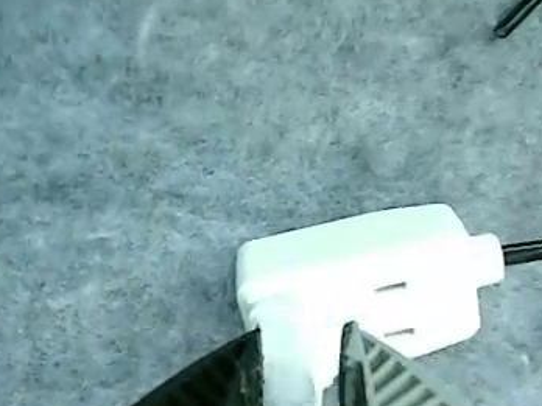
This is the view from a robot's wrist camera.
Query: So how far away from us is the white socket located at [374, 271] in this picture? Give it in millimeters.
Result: roughly 142 mm
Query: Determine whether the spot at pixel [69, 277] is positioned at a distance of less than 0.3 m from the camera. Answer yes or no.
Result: yes
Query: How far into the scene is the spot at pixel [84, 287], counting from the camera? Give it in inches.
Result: roughly 6.3 in
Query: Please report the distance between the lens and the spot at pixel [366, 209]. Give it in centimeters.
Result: roughly 16.7 cm
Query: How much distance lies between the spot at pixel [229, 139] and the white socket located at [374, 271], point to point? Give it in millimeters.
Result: roughly 45 mm
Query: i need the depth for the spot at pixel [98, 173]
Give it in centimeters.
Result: roughly 15.6 cm
